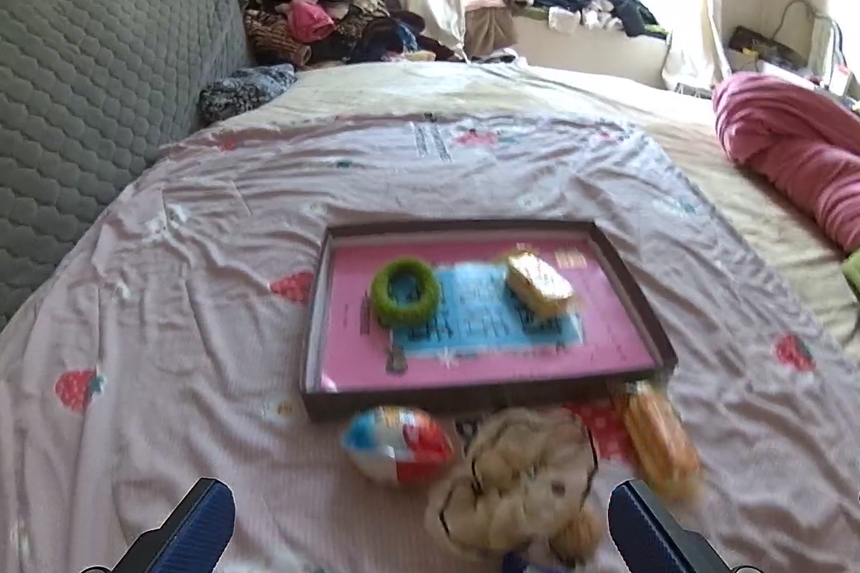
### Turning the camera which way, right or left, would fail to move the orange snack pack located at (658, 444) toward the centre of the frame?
Left.

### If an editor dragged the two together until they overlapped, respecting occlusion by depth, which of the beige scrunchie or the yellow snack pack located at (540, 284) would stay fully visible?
The beige scrunchie.

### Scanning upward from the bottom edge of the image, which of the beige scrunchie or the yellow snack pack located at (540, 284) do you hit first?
The beige scrunchie.

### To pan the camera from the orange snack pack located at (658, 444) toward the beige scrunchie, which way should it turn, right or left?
Left.

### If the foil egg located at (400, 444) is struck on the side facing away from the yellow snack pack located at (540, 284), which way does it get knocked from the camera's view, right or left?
Right.

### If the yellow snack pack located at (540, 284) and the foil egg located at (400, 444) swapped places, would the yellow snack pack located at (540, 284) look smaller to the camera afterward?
No.

